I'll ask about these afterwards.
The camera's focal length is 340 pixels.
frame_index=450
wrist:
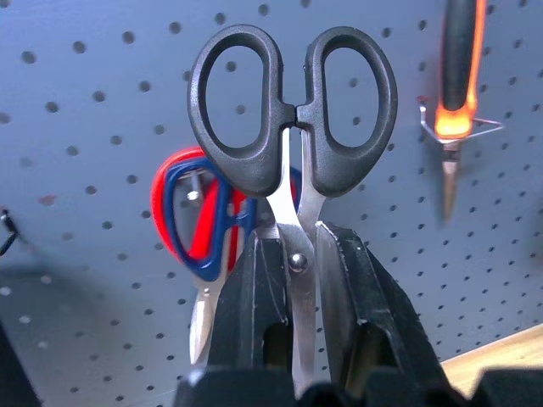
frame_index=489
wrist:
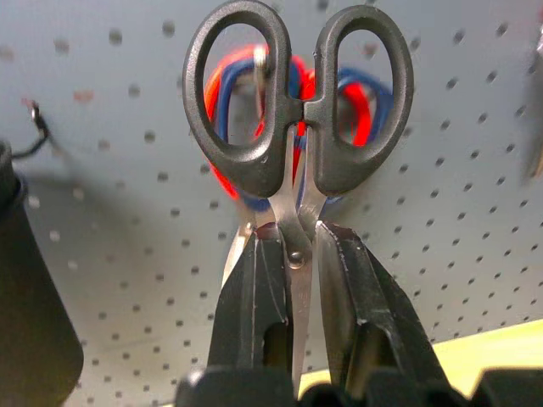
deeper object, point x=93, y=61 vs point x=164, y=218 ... Point x=164, y=218.
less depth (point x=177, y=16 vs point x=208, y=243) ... Point x=177, y=16.
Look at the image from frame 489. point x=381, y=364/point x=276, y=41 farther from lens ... Point x=276, y=41.
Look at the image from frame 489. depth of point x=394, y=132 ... 3.7 inches.
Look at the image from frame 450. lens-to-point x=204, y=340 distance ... 9.9 inches.
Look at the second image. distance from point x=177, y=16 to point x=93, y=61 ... 1.8 inches.
